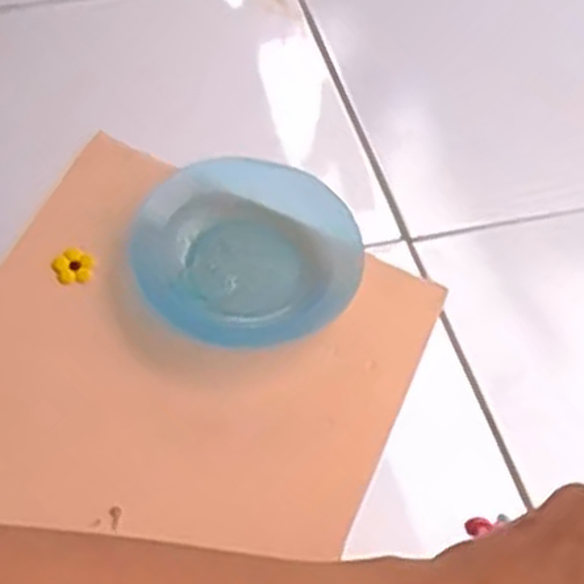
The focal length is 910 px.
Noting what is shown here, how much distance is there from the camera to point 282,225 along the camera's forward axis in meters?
0.540

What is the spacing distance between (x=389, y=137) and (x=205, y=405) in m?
0.665

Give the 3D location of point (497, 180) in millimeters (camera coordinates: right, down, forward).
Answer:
(227, -125, 1054)

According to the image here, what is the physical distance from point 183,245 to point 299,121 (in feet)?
1.665

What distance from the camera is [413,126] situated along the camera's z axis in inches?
42.74

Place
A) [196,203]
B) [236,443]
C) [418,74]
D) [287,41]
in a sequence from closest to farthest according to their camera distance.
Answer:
[236,443] < [196,203] < [287,41] < [418,74]

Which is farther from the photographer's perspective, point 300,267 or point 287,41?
point 287,41

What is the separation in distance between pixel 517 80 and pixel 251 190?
61.2 cm

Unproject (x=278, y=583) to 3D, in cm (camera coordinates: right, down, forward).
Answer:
(-0.5, 8.7, 27.8)

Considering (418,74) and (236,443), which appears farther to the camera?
(418,74)

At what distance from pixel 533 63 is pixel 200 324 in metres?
0.684

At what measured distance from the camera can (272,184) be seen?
0.547 meters

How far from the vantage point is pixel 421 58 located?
3.515 ft

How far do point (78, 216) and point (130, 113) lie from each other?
1.495 ft

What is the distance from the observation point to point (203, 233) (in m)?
0.536

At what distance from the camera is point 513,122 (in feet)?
3.495

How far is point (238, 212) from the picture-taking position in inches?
21.32

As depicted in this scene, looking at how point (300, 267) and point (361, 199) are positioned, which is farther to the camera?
point (361, 199)

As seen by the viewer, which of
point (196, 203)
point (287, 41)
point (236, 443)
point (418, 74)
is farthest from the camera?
point (418, 74)

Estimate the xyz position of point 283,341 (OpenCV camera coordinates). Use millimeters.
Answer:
(-5, 27, 509)

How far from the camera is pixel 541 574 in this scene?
304mm

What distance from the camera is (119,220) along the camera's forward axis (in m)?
0.540

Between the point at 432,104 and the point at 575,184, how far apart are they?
0.605 ft
